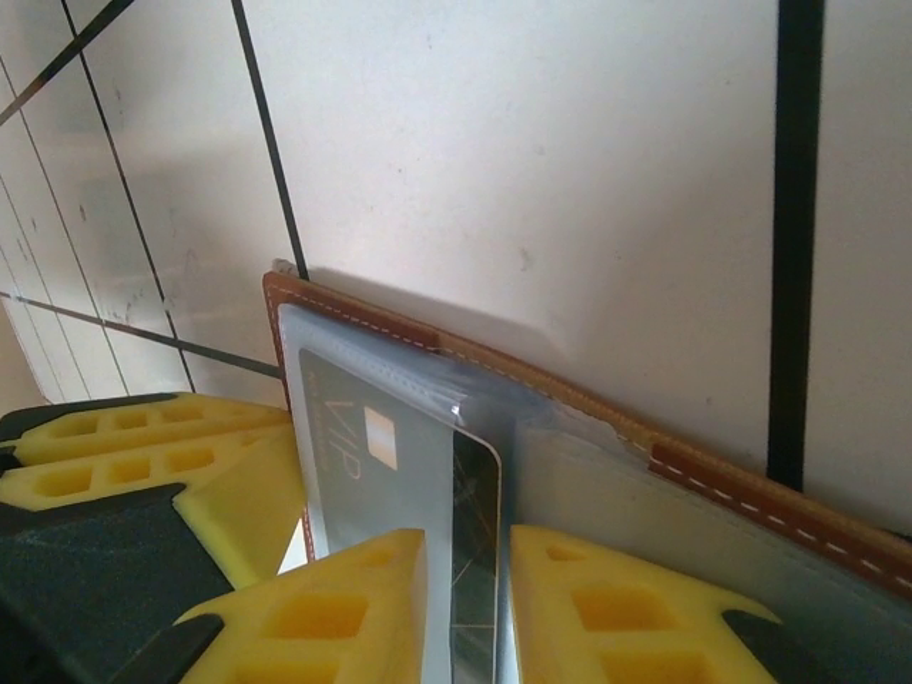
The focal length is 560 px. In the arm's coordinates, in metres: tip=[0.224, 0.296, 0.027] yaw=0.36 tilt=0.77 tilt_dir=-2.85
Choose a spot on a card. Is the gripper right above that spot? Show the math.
Card: pixel (479, 530)
Spot straight below the gripper: (479, 546)
Error right in the image ≈ 0.000 m
Error up in the image ≈ 0.003 m
Image right, in the arm's axes = (cos(yaw), sin(yaw)) = (cos(0.36), sin(0.36)) = (0.936, 0.352)
Image up, in the arm's axes = (-sin(yaw), cos(yaw)) = (-0.352, 0.936)
Move = error right × image right + error up × image up = 0.000 × (0.936, 0.352) + 0.003 × (-0.352, 0.936) = (-0.001, 0.003) m
New position = tip + move = (0.224, 0.296) + (-0.001, 0.003) = (0.223, 0.299) m
Distance to move = √((-0.001)² + 0.003²) = 0.003 m
Lined up (within 0.02 m)? 0.003 < 0.02, so yes
